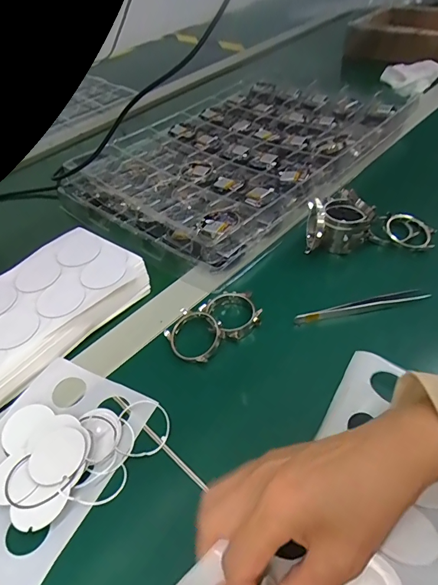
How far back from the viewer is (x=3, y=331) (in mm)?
347

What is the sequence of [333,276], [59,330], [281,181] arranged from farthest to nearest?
[281,181] → [333,276] → [59,330]

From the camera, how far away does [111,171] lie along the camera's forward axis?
58.3 cm

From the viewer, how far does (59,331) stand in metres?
0.35

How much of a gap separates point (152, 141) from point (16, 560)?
1.780 ft

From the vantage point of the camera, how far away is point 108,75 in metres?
1.19

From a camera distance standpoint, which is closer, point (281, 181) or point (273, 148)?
point (281, 181)

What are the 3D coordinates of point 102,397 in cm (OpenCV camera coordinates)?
(-9.6, 8.7, 33.2)

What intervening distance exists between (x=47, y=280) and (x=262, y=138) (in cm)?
36.8

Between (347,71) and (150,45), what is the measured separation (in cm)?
57.0

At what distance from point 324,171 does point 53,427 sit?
0.41 m

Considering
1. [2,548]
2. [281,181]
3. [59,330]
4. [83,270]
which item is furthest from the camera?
[281,181]

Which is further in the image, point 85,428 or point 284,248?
point 284,248

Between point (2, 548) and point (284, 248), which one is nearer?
point (2, 548)

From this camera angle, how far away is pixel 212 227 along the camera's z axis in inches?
17.18

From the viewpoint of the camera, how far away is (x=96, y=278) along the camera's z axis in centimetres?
38.2

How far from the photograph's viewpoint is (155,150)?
1.947 feet

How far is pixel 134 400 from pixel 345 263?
0.26 meters

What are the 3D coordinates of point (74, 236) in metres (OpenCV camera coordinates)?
(-0.155, -0.061, 0.433)

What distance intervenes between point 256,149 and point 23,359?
413 millimetres

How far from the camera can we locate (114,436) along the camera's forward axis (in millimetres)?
303

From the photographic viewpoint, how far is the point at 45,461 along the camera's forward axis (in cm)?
28.6

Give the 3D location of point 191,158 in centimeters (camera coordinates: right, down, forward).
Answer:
(-3.9, -19.0, 57.0)
